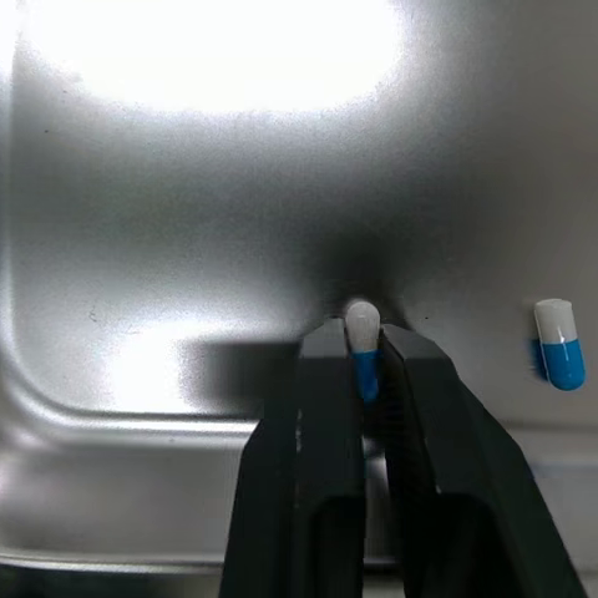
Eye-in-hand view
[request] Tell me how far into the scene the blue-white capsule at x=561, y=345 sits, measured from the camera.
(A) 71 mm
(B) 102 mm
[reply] B
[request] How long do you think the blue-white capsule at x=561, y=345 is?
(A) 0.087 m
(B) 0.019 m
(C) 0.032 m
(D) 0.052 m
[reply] B
